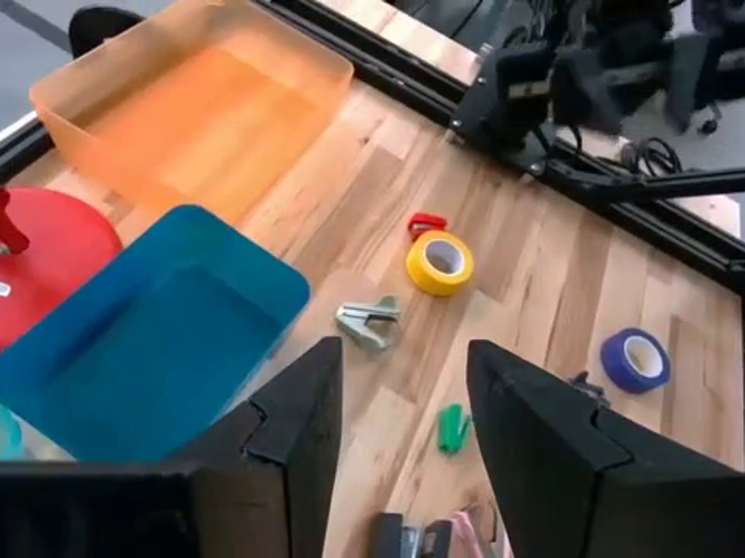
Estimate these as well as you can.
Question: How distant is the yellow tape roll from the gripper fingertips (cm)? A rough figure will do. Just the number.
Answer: 40

